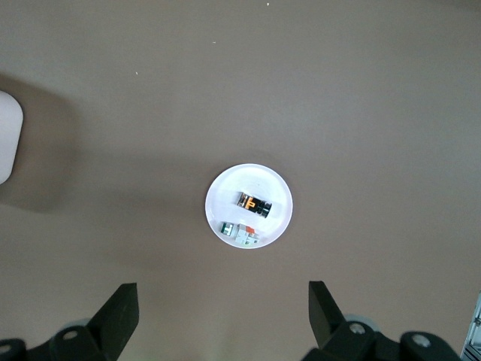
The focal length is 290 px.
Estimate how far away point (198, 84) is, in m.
0.59
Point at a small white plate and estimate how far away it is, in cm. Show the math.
Position in the image: (254, 180)
Endpoints: (205, 206), (292, 206)
Span in the image = 292 - 205 = 87 px
Real span: about 18.6 cm
Depth = focal length * real span / span in the image = 290 * 18.6 / 87 = 62.0 cm
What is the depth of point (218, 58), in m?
0.58
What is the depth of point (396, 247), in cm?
65.3
